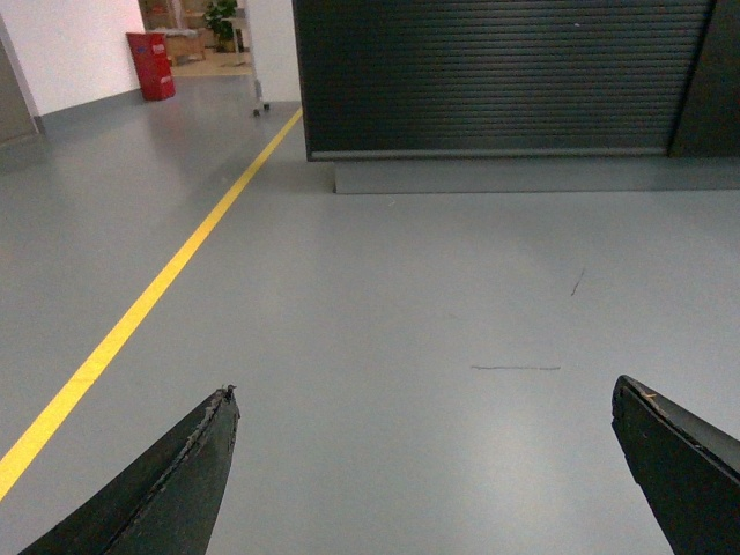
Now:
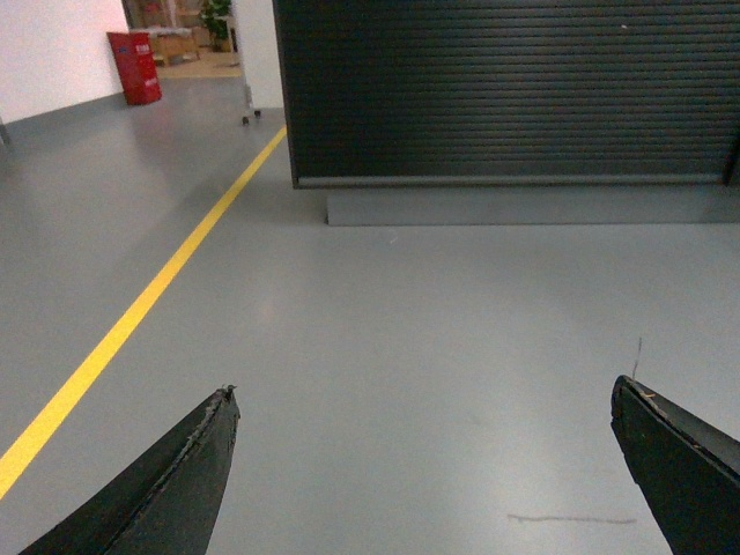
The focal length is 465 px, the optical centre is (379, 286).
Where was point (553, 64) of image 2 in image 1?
[526, 53]
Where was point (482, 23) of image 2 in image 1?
[466, 20]
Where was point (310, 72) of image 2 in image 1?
[324, 61]
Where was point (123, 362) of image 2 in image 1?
[177, 291]
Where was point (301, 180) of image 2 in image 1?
[314, 154]
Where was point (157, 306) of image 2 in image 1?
[199, 254]
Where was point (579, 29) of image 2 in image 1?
[547, 24]
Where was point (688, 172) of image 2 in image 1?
[643, 146]
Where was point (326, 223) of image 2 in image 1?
[334, 192]
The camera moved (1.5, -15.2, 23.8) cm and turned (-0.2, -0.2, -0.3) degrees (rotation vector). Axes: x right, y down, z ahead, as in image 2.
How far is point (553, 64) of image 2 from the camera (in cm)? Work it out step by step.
Same point in image 1: (526, 53)
Lens distortion: small
Corrected for the turn = (526, 53) rotated by (0.2, 0.2, 0.3) degrees = (529, 51)
Parallax in x = 529 - 553 = -24 px
Pixels from centre = 529 - 379 = 150 px
Depth = (focal length * move right - pixels from centre * move ahead) / parallax = (465 * 1.5 - 150 * 23.8) / (-24) = (697.5 - 3570) / (-24) = -2872.5 / (-24) = 119.7 cm
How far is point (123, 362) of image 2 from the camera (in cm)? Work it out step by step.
Same point in image 1: (177, 291)
Lens distortion: small
Corrected for the turn = (177, 291) rotated by (0.2, 0.2, 0.3) degrees = (179, 288)
Parallax in y = 288 - 362 = -74 px
Pixels from centre = 288 - 286 = 2 px
Depth = (focal length * move down - pixels from centre * move ahead) / parallax = (465 * (-15.2) - 2 * 23.8) / (-74) = (-7068 - 47.6) / (-74) = -7115.6 / (-74) = 96.2 cm
